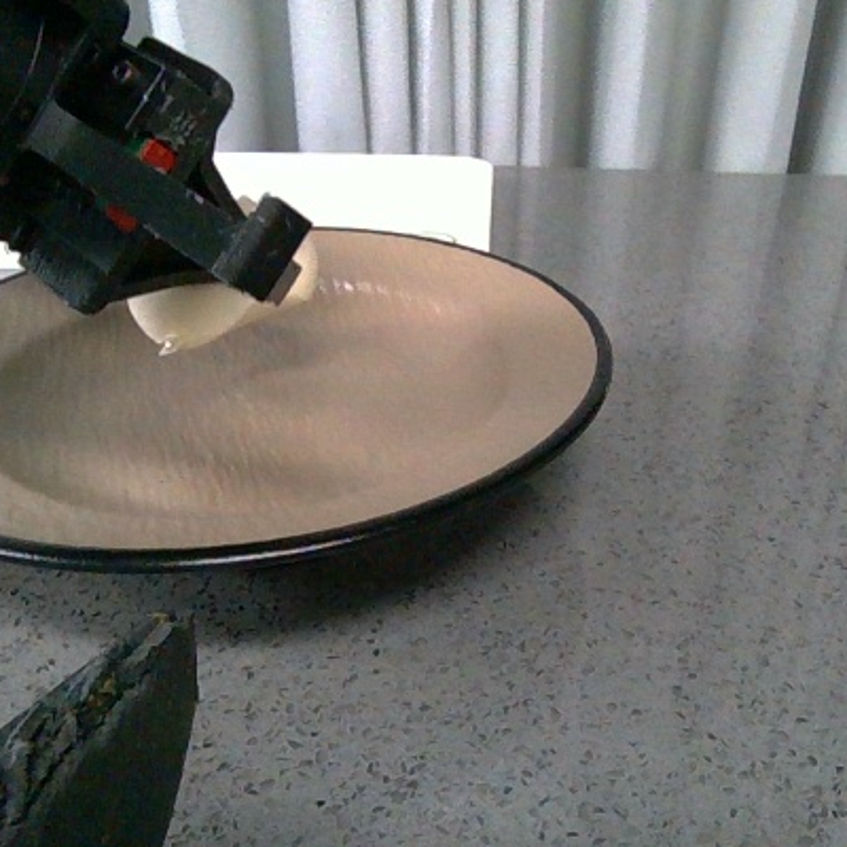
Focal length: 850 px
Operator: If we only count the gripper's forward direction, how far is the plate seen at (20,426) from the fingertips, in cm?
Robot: 15.1 centimetres
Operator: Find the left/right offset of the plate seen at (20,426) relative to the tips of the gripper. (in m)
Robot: left: 0.142 metres
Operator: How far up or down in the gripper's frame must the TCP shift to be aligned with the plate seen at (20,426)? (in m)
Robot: down: 0.055 metres
